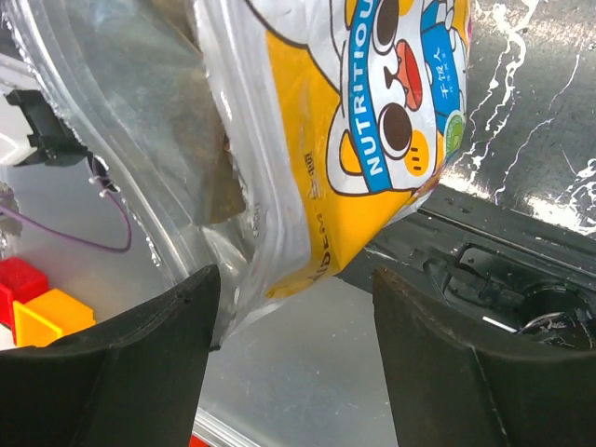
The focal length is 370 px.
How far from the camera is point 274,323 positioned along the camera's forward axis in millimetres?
530

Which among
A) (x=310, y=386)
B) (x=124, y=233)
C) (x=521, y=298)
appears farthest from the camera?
(x=124, y=233)

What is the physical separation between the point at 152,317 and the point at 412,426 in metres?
0.074

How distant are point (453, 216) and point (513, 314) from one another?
4.70 inches

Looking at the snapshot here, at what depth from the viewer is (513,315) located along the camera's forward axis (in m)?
0.378

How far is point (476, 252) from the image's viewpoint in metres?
0.379

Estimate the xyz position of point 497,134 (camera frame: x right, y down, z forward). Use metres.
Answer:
(0.186, -0.087, 0.339)

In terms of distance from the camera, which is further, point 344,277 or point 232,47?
point 344,277

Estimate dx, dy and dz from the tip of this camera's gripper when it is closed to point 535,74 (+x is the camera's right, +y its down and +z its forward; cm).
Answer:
(20.7, -15.2, 16.3)

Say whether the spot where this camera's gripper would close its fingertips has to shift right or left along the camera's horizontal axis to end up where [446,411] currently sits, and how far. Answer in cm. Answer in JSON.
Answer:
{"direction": "right", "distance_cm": 3.2}

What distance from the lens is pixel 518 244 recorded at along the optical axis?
365 millimetres

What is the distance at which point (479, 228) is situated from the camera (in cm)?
37.6

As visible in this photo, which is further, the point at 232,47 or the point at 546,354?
the point at 232,47

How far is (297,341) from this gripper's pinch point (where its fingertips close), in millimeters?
399

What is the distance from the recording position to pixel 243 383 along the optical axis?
601mm

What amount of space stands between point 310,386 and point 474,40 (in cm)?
48.0

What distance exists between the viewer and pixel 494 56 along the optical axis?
1.051ft

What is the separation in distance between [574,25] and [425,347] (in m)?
0.341

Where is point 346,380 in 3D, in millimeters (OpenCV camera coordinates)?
(68, 214, 508)

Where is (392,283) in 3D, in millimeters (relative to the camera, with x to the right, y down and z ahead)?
(31, 19, 122)

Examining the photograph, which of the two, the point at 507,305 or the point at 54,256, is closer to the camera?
the point at 507,305

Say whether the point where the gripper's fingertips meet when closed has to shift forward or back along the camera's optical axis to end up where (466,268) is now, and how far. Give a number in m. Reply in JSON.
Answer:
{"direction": "forward", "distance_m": 0.239}

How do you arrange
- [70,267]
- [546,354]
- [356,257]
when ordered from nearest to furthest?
1. [546,354]
2. [356,257]
3. [70,267]

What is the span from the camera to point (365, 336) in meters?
0.472

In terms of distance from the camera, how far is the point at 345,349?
1.613 feet

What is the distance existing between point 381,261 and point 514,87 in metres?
0.218

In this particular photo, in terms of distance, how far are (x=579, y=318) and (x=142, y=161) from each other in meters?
0.309
